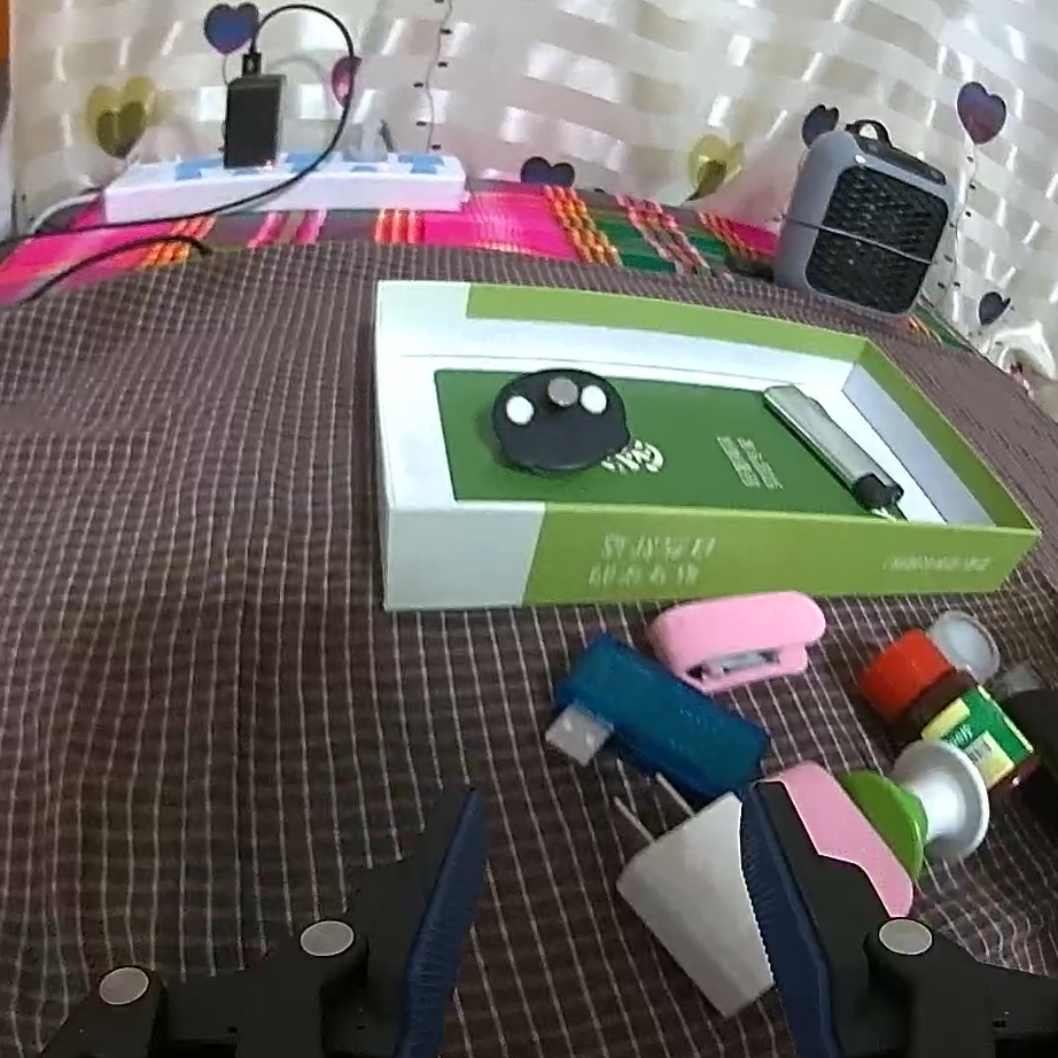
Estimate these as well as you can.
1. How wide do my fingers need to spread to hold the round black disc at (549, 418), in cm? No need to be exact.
5cm
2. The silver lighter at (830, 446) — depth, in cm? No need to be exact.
29cm
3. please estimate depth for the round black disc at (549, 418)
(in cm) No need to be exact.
23cm
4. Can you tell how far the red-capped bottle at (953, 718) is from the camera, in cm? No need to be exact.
18cm
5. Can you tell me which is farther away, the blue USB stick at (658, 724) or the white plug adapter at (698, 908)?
The blue USB stick
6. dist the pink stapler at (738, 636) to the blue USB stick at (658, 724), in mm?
36mm
